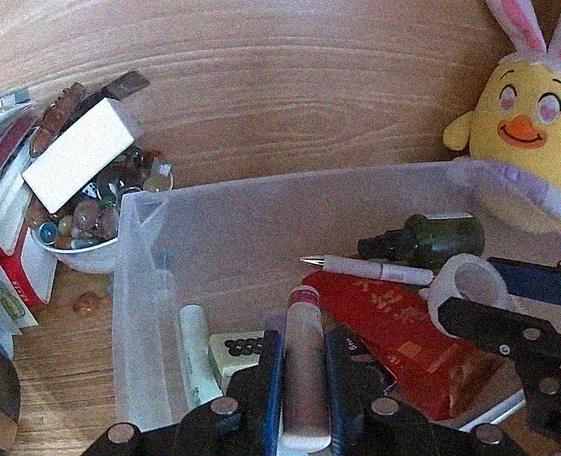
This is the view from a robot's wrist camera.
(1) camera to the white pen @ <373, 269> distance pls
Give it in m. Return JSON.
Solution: {"result_m": 0.214}
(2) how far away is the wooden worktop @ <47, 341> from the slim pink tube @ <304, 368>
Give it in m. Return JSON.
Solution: {"result_m": 0.185}
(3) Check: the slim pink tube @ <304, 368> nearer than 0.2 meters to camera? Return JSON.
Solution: {"result": true}
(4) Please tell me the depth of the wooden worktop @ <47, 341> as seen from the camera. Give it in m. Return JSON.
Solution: {"result_m": 0.181}
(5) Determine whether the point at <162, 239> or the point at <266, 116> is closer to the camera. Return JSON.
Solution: {"result": "point at <162, 239>"}
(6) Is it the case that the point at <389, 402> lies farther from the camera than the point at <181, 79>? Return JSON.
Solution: {"result": false}
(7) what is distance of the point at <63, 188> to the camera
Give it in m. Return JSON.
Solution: {"result_m": 0.176}
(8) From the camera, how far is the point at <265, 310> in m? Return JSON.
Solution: {"result_m": 0.208}
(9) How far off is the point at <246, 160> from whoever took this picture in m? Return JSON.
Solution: {"result_m": 0.295}
